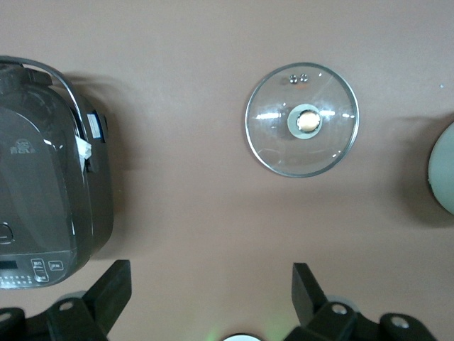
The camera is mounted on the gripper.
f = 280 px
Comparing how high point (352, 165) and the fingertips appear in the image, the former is higher.
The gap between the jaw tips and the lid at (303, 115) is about 0.436 m.
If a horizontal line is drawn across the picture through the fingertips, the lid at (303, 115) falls above it.
